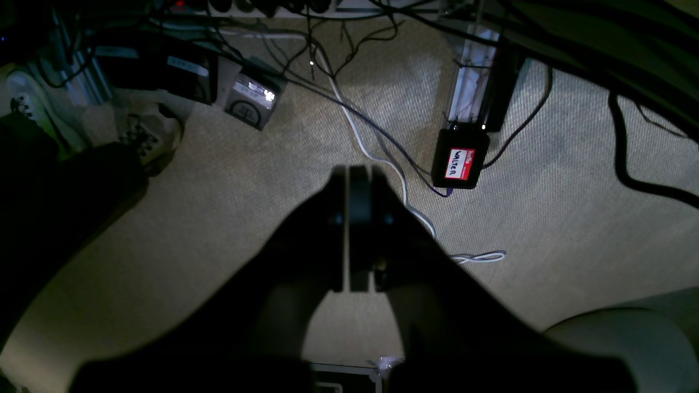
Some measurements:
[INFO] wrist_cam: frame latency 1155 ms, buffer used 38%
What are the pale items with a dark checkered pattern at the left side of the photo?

A pair of shoes

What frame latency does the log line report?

The log line reports a frame latency of 1155 ms.

Report the depth value at the red label @ 458,164. Tell me briefly.

Looks like 66.4 centimeters.

Is the camera closer to the spot at 72,105 than to the spot at 115,241? Answer yes or no.

yes

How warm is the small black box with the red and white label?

The photo can't show how warm it is.

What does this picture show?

A dark gripper reaches over a grey carpet-like surface, with tangled cables and small black devices near the top and a person's leg and shoes at the left.

